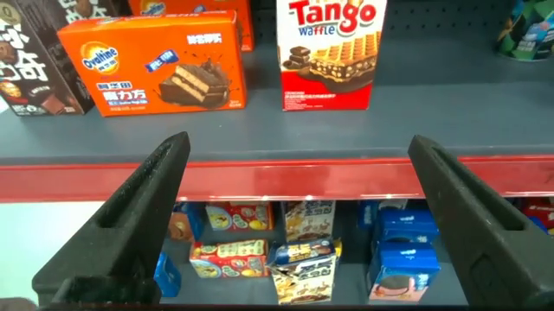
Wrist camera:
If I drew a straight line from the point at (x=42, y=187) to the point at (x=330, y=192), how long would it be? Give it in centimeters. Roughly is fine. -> 31 cm
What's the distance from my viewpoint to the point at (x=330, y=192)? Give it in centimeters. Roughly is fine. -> 28 cm
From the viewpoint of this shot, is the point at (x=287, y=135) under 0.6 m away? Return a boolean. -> true
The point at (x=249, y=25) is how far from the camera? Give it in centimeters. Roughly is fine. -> 44 cm
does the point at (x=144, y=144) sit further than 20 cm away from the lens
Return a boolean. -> true
